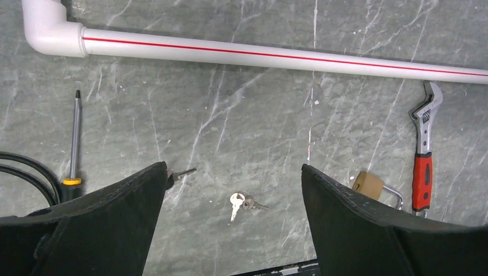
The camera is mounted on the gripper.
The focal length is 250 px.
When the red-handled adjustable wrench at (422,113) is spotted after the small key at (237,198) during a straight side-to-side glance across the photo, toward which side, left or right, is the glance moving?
right
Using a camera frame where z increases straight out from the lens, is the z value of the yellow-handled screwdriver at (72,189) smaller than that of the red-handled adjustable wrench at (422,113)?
yes
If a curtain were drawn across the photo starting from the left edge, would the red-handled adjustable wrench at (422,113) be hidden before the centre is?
no
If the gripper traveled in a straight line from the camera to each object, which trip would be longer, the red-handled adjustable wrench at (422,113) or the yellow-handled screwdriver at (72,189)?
the red-handled adjustable wrench
